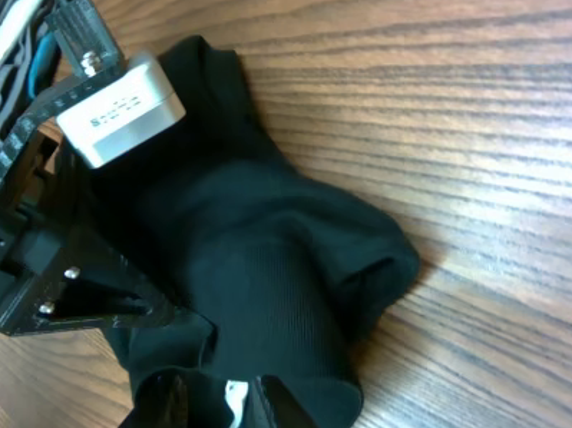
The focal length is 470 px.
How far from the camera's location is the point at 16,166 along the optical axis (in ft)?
0.51

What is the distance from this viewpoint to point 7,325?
16.8 cm

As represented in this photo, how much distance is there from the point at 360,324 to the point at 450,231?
0.06 m

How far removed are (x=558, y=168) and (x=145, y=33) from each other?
27.4 centimetres

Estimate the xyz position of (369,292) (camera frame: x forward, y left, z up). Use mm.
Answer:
(233, -39, -38)

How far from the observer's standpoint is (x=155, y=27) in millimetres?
331

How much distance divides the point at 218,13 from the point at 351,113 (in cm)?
12.0

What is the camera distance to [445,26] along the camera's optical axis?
0.780 ft

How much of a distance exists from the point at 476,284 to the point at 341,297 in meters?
0.06

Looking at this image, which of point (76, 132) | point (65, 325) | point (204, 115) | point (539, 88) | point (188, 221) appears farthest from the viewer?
point (204, 115)

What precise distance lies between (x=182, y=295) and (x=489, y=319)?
0.15 meters

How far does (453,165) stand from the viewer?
0.23m

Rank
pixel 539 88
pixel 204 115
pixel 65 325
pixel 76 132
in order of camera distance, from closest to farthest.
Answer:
pixel 76 132 < pixel 65 325 < pixel 539 88 < pixel 204 115

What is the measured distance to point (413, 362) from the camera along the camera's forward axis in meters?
0.23

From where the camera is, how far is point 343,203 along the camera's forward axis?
237 millimetres

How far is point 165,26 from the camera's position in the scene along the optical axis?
0.33 metres

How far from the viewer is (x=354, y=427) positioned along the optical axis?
24.5cm

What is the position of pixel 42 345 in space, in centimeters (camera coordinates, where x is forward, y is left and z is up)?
(37.6, 21.3, -11.5)

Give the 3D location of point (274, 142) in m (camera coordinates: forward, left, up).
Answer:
(0.277, 0.008, 0.042)

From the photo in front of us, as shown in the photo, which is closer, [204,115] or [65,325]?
[65,325]

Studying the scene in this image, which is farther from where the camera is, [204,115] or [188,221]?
[204,115]

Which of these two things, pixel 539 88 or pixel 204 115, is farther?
pixel 204 115

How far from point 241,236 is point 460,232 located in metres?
0.10
